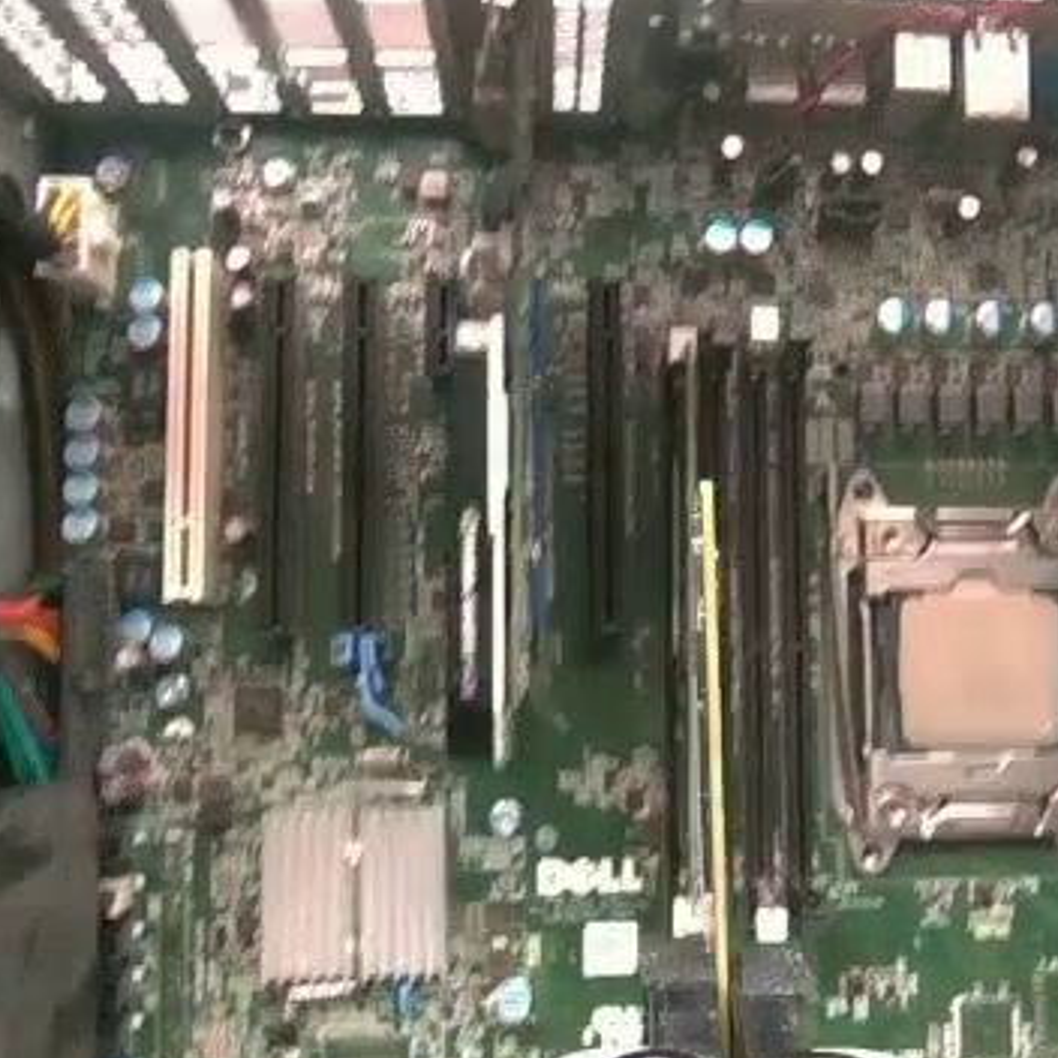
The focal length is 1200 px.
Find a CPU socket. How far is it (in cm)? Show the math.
Location: (972, 701)
Edges: (965, 510), (979, 841)
Span in the image = sqrt((979 - 965)^2 + (841 - 510)^2) = 331 px
Real span ≈ 8.5 cm
Distance from the camera = focal length * real span / span in the image = 1200 * 8.5 / 331 = 30.8 cm
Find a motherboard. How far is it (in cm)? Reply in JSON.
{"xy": [764, 707], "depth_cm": 30.5}
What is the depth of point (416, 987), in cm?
29.4
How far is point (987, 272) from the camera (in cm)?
32.0
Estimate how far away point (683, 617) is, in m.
0.30
